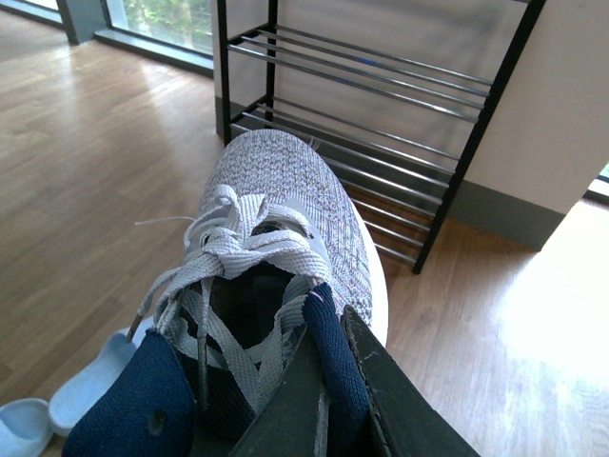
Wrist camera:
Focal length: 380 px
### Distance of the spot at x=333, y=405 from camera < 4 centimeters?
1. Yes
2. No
2

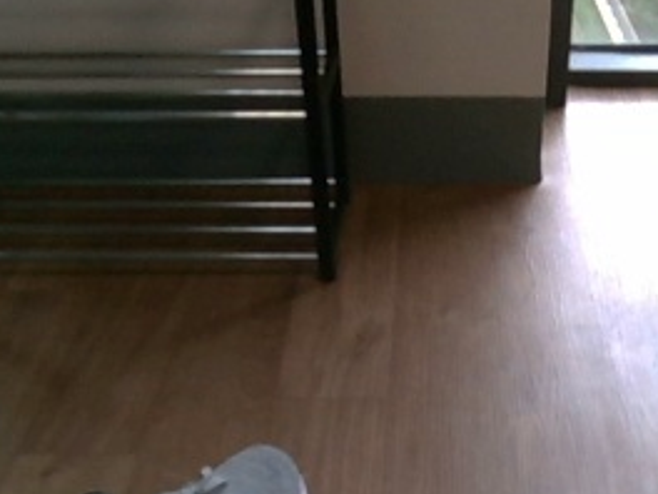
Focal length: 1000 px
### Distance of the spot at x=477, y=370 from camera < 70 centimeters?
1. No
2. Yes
1

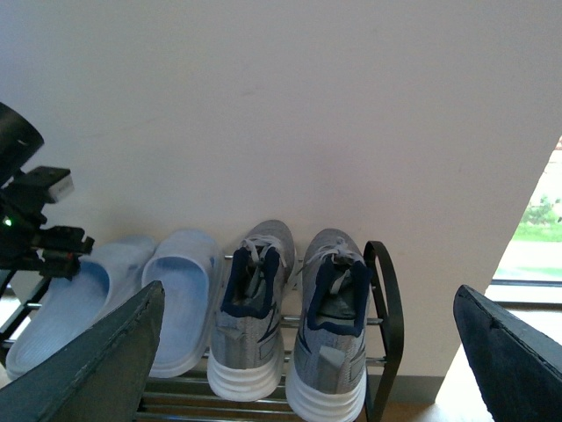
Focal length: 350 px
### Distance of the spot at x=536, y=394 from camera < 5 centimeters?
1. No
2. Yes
1

